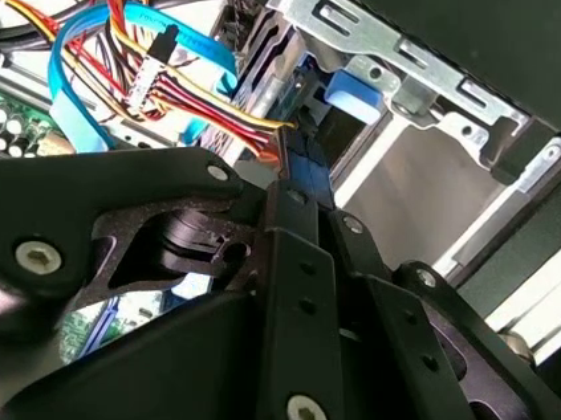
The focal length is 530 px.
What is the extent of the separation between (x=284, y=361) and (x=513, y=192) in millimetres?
123

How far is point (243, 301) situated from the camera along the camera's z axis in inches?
3.53

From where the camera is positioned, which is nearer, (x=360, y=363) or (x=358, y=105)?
(x=360, y=363)

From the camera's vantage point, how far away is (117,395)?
0.063 meters

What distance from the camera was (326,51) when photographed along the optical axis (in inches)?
6.24

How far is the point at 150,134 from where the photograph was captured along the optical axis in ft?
1.045

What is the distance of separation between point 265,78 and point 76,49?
3.84 inches

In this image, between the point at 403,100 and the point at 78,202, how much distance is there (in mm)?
114

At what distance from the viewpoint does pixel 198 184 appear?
106mm

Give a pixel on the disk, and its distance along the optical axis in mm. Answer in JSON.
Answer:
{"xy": [299, 154], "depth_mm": 149}

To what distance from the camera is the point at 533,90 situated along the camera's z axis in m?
0.144

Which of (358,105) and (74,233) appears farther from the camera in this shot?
(358,105)

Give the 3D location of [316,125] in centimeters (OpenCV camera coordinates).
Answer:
(1.1, -2.7, 16.5)

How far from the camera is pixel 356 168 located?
0.175 metres

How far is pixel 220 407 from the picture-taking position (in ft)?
0.228

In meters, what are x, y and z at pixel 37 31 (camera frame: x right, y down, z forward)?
(-0.104, -0.077, 0.218)

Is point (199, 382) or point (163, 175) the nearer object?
point (199, 382)

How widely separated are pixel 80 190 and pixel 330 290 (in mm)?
46
